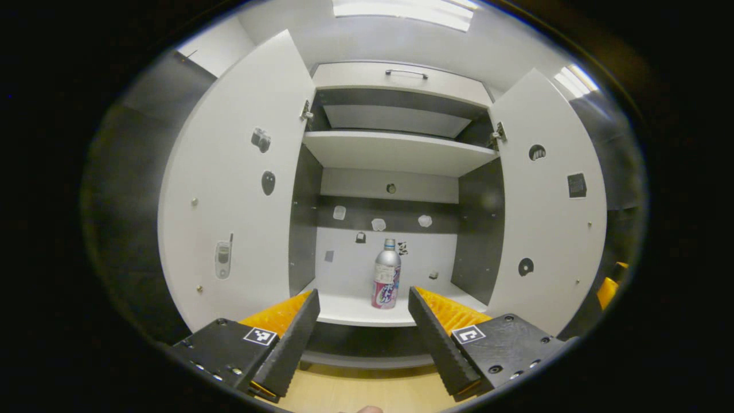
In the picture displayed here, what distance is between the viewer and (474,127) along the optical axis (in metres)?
0.44

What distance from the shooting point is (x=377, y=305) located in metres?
0.38

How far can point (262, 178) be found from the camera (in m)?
0.22

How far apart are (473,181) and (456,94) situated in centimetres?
29.7

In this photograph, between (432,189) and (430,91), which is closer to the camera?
(430,91)

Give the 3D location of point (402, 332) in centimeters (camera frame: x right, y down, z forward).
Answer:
(11.7, 44.8, 45.9)

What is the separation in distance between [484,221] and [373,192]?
1.162ft

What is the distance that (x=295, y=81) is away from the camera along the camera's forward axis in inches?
9.36

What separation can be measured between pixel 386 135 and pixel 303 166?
20.7 centimetres

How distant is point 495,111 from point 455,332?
52.5 centimetres

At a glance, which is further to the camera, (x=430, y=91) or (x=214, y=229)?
(x=430, y=91)

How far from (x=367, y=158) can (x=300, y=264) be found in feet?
1.21

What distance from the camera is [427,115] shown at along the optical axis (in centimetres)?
45.8

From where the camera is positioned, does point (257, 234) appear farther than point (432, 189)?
No

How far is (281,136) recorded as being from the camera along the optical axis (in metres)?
0.25

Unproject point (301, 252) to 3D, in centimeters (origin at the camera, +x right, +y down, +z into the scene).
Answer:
(-16.6, 12.5, 44.0)

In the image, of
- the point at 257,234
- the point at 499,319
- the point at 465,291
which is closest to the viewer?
the point at 499,319

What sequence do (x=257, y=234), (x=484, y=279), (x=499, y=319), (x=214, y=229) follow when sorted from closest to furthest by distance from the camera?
(x=499, y=319) → (x=214, y=229) → (x=257, y=234) → (x=484, y=279)

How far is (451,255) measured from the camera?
57.6 cm

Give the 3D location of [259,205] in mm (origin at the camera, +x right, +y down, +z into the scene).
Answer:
(-149, -7, 224)

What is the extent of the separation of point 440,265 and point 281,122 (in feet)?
2.10

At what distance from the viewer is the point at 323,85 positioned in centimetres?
34.1

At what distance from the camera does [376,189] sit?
590 millimetres
